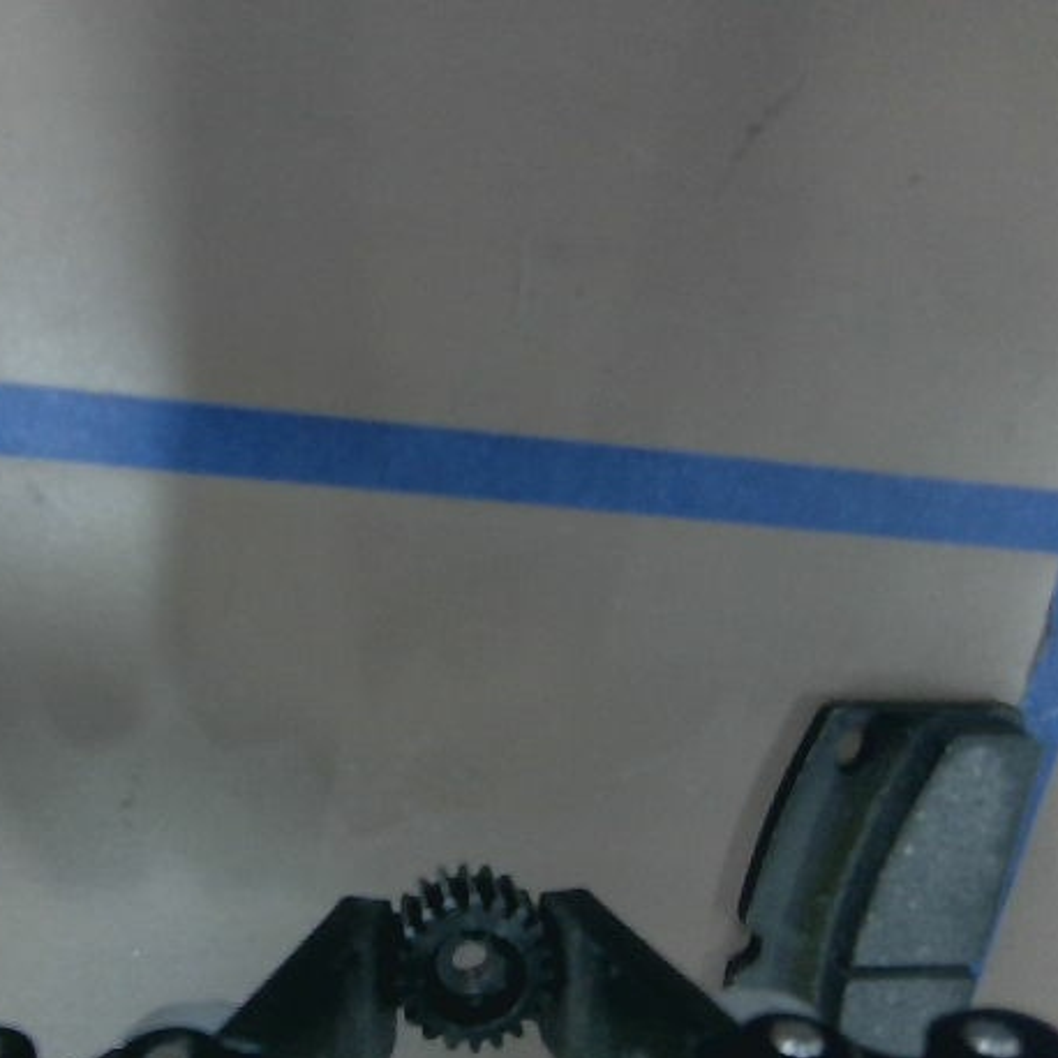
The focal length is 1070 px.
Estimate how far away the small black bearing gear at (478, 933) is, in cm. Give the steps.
True size ≈ 2.2 cm
Opposite edges: (478, 869), (478, 1047)
Size in the image = 1047 - 869 = 178 px
Distance = focal length · true size / size in the image = 1070 · 2.2 / 178 = 13.2 cm
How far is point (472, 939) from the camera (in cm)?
14.0
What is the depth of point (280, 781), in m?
0.164
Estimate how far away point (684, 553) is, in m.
0.162
